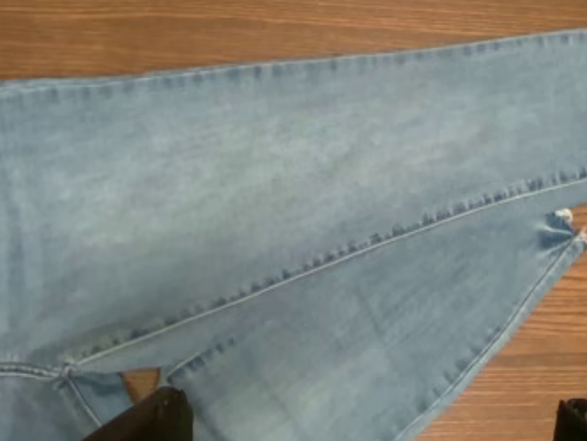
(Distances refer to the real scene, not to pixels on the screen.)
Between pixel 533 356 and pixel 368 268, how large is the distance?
0.533 ft

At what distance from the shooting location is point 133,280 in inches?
18.42

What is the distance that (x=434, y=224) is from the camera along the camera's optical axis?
1.578ft

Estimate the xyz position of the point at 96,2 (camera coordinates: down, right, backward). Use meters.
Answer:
(-0.178, -0.159, -0.494)

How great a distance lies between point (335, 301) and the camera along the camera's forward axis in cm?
47.1

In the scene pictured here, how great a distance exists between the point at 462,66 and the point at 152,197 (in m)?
0.288

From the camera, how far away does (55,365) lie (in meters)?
0.458

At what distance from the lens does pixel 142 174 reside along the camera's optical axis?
47.8 centimetres

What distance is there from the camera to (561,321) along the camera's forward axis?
1.560 feet

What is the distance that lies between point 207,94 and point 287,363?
0.749ft

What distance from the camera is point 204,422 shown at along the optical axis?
45.6cm

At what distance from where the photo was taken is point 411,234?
0.479m

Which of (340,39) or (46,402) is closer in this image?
(46,402)

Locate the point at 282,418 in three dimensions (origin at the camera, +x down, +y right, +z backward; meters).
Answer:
(0.156, -0.008, -0.458)

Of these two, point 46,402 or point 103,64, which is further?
point 103,64

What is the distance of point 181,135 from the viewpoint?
483 millimetres

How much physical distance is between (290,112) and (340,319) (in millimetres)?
177

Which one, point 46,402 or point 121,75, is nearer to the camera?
point 46,402

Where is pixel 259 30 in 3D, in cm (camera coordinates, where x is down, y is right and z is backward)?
(-16.1, -2.8, -49.7)

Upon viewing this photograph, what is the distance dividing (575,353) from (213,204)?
33.5cm

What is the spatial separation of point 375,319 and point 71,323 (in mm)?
234
